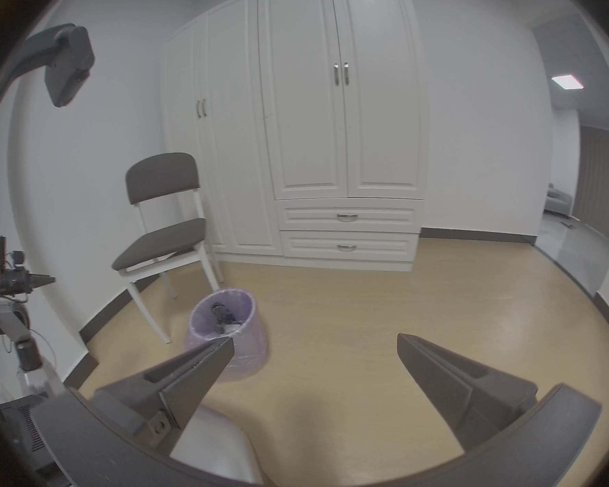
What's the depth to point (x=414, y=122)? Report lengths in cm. 63.9
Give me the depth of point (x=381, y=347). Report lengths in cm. 58.2
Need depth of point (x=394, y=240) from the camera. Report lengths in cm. 91.5
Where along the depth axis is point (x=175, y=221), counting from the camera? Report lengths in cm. 135.2
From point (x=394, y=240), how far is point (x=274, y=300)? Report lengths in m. 0.720
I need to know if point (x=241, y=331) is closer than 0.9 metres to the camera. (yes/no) Yes
